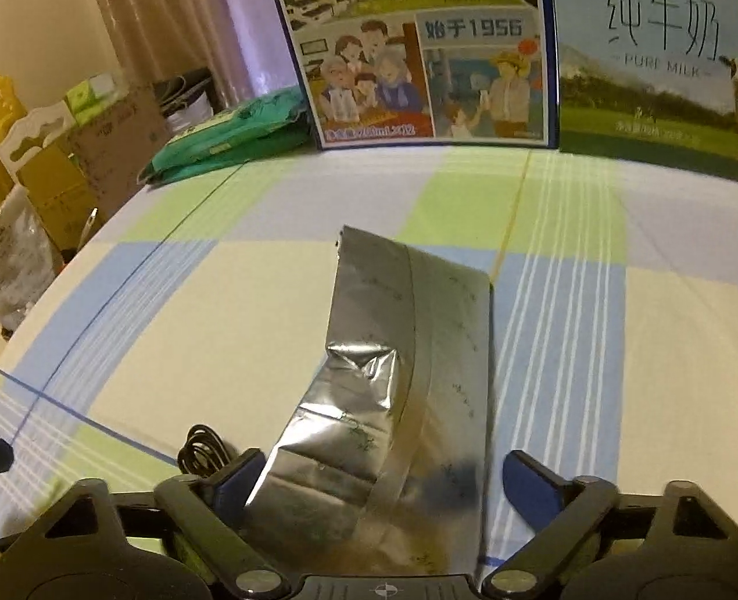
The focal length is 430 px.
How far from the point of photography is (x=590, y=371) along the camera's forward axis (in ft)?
0.592

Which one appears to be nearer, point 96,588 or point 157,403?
point 96,588

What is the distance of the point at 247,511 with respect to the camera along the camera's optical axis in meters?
0.098

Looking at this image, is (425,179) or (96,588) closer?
(96,588)

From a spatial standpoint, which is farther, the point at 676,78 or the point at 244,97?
the point at 244,97

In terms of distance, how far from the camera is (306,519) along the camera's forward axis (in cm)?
9.8

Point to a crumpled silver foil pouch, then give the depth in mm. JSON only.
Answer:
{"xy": [403, 391], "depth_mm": 121}

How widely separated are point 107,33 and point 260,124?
161.4cm

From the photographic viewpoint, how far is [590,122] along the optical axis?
0.993 feet

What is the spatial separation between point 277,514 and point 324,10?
367mm

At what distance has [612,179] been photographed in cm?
29.1

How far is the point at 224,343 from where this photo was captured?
24.8 cm

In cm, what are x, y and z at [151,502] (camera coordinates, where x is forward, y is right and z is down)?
(7.8, -4.7, 4.2)

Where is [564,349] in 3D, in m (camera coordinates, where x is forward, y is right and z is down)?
(0.193, 0.093, 0.022)

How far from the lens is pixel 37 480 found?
19.9 cm

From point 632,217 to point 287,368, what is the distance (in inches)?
9.53

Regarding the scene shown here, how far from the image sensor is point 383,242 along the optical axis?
18.9 cm

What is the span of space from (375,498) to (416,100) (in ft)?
1.101
